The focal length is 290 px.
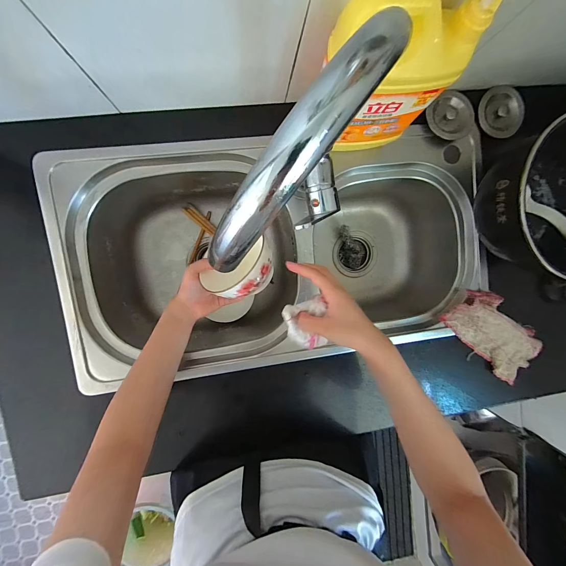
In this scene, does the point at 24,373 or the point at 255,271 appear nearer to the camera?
the point at 255,271

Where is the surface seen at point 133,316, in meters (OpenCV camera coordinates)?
(-0.290, 0.066, 0.554)

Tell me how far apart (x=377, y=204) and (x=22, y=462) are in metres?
0.813

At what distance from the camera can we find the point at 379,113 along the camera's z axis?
354mm

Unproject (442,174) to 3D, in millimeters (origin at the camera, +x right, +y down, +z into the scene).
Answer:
(276, -188, 496)

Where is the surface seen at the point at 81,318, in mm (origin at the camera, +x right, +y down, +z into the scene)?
(-316, 56, 449)

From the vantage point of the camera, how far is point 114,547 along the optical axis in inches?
10.44

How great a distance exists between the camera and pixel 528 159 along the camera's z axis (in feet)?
1.235

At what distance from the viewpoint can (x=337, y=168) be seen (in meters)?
0.480

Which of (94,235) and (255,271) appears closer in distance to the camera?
(255,271)

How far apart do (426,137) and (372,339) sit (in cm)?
37.3

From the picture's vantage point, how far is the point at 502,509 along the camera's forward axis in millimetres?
1221

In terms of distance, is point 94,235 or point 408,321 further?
point 408,321

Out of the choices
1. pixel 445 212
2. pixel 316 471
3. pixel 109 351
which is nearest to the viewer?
pixel 316 471

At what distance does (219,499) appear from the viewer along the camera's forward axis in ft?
1.286

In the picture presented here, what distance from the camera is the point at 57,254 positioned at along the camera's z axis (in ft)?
1.408

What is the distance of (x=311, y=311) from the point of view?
0.371 m

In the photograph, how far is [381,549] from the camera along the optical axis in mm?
379

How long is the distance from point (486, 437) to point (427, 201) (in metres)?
1.116

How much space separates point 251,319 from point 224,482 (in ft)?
0.977

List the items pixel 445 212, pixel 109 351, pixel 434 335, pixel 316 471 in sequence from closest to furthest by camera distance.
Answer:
pixel 316 471 < pixel 109 351 < pixel 434 335 < pixel 445 212

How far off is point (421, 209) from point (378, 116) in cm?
31.0

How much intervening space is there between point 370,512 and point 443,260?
489mm
